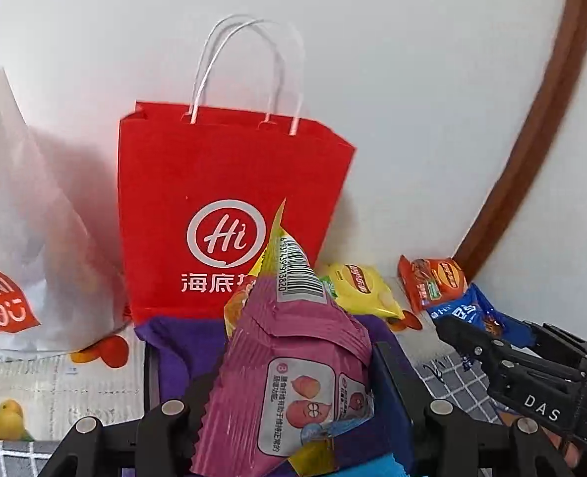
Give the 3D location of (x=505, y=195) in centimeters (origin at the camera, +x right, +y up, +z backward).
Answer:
(45.8, 10.6, -54.5)

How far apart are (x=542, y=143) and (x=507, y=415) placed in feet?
1.774

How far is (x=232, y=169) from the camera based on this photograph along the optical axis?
0.904ft

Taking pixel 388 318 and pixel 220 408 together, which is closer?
pixel 220 408

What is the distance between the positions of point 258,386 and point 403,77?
435 mm

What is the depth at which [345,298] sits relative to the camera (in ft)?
1.496

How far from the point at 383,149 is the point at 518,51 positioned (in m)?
0.365

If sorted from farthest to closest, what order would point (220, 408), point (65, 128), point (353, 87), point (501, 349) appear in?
point (353, 87) > point (65, 128) > point (501, 349) > point (220, 408)

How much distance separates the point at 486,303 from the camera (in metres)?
0.193

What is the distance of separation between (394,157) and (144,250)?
0.382 meters

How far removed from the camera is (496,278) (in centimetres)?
59.4

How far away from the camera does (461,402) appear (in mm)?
361

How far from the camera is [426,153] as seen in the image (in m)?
0.469

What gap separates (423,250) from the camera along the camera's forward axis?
618 millimetres

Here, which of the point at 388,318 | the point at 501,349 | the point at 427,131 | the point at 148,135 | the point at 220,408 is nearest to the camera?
the point at 220,408

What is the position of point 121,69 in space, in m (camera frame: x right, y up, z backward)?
(-0.188, 0.190, -0.258)

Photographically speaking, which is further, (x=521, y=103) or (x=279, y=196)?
(x=521, y=103)

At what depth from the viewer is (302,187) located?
0.308m

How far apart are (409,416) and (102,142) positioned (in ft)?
1.254

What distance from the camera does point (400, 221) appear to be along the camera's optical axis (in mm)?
546

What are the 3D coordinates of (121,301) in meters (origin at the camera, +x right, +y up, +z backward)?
(-0.226, -0.076, -0.348)

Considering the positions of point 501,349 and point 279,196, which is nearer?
point 501,349

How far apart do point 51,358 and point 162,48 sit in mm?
383
